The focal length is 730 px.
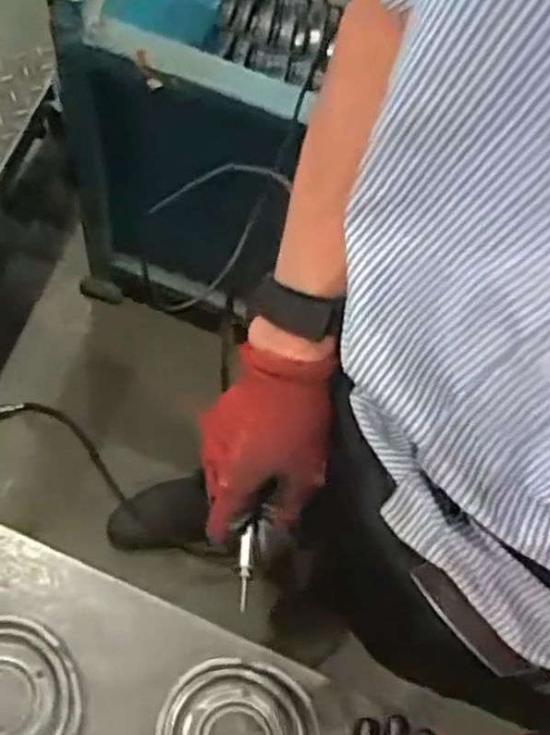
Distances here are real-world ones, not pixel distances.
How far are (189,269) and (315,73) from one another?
0.387 meters

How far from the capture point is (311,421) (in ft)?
1.481

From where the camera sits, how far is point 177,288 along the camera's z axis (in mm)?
1252

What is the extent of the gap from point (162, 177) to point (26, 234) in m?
0.378

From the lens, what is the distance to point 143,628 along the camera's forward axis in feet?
1.588

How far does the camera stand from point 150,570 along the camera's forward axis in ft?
3.943

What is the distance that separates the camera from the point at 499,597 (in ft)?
1.191

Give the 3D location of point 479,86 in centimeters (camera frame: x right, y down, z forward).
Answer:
(7.3, -10.4, 30.1)

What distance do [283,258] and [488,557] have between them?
203mm

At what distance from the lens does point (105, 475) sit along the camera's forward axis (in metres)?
1.245

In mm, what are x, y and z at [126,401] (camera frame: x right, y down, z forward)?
(-276, 64, 1318)

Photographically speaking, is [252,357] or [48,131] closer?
[252,357]

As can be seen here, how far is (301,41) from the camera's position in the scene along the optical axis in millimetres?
1339

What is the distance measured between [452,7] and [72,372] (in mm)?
1110

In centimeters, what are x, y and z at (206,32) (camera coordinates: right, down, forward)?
(-12.5, -56.3, 128.7)

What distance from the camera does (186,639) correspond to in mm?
487

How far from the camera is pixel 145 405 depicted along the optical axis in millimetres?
1321

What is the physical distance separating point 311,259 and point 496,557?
0.188 metres

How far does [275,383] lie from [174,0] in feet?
3.282
